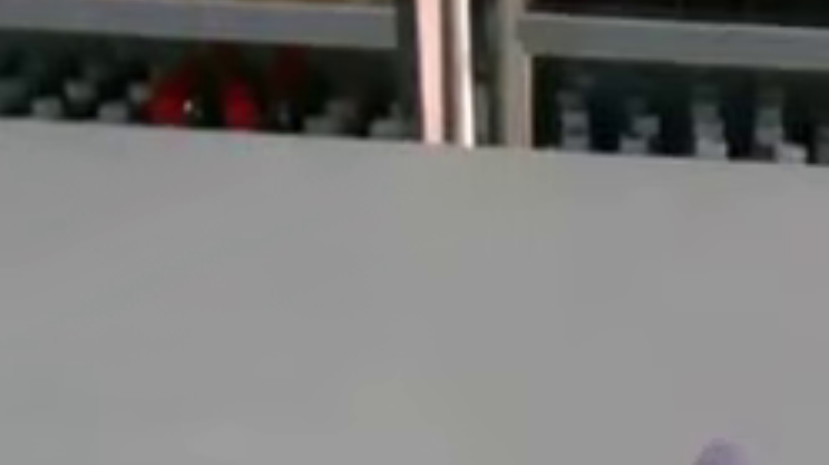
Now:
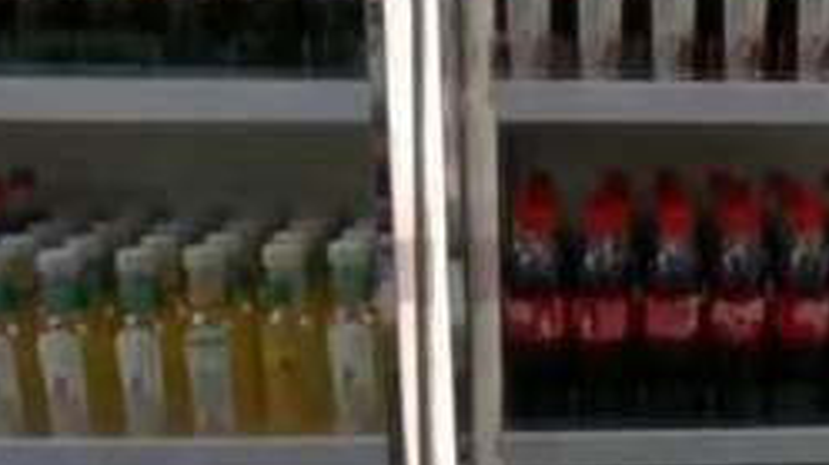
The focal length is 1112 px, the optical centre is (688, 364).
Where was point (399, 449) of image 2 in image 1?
[412, 24]
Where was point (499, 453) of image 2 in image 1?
[521, 35]
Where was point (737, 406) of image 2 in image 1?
[782, 1]
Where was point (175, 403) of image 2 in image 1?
out of view
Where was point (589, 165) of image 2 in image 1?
out of view
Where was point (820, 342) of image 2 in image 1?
out of view
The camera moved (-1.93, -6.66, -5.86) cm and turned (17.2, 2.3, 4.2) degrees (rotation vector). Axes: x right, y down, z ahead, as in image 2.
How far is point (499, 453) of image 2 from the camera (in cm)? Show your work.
Match in image 1: (521, 35)
Lens distortion: small
Corrected for the turn = (521, 35) rotated by (-17.2, -2.3, -4.2) degrees = (471, 391)
Shift in y = 391 - 453 = -62 px
Pixels from centre = 391 - 364 = 27 px
Depth = (focal length * move down - pixels from centre * move ahead) / shift = (1112 * (-6.66) - 27 * (-5.86)) / (-62) = (-7405.92 - (-158.22)) / (-62) = -7247.7 / (-62) = 116.9 cm
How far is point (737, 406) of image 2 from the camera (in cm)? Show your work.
Match in image 1: (782, 1)
Lens distortion: small
Corrected for the turn = (782, 1) rotated by (-17.2, -2.3, -4.2) degrees = (720, 343)
Shift in y = 343 - 406 = -63 px
Pixels from centre = 343 - 364 = -21 px
Depth = (focal length * move down - pixels from centre * move ahead) / shift = (1112 * (-6.66) - (-21) * (-5.86)) / (-63) = (-7405.92 - 123.06) / (-63) = -7528.98 / (-63) = 119.5 cm
